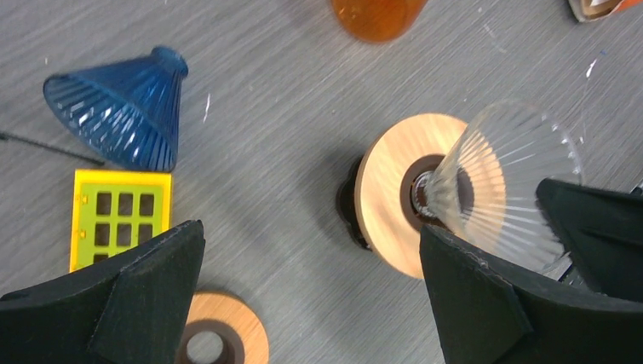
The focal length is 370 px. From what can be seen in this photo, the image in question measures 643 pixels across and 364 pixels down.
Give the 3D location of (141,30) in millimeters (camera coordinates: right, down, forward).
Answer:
(-149, -126, 302)

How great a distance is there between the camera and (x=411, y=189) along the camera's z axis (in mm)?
260

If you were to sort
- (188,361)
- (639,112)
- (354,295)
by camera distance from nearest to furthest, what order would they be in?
(188,361) → (354,295) → (639,112)

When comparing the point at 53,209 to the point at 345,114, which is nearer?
the point at 53,209

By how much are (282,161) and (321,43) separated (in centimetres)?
11.9

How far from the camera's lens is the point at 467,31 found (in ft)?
1.298

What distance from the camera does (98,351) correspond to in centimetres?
7.7

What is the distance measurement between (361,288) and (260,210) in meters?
0.121

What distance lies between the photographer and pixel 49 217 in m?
0.276

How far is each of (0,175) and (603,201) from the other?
1.303ft

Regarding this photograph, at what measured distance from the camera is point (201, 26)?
1.038 ft

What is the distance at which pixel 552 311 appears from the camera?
6.7 centimetres

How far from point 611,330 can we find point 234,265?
0.290m

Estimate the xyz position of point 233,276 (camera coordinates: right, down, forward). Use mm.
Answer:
(-75, 81, 313)

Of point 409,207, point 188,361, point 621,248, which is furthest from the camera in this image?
point 188,361

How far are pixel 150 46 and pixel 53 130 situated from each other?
101 mm

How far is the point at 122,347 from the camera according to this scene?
0.087 meters

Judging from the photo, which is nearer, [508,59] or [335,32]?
[335,32]

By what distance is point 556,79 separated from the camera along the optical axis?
428 mm

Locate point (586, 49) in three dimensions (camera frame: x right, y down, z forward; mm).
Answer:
(318, -160, 444)

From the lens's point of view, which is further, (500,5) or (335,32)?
(500,5)

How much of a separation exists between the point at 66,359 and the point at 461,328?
0.321ft

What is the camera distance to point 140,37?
30.2cm
